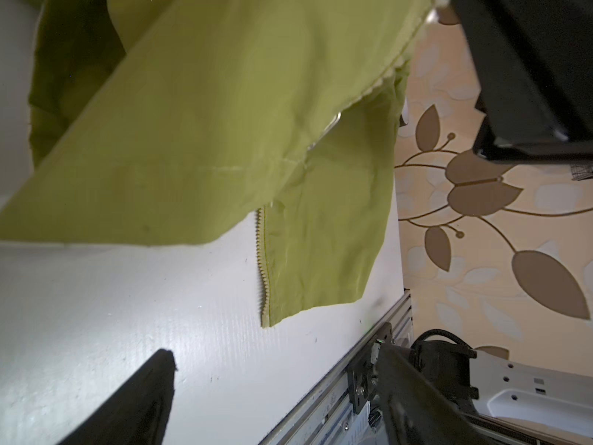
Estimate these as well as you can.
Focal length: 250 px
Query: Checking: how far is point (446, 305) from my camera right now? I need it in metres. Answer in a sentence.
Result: Seen from the camera, point (446, 305) lies at a depth of 0.677 m.
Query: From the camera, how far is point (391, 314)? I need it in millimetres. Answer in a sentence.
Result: From the lens, point (391, 314) is about 578 mm away.
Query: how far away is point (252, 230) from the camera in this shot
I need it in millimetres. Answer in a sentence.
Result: From the viewpoint of this photo, point (252, 230) is 244 mm away.
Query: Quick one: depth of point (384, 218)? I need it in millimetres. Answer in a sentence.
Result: Looking through the camera, point (384, 218) is about 371 mm away.
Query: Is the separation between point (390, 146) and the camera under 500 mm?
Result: yes
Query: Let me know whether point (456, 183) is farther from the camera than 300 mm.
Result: yes
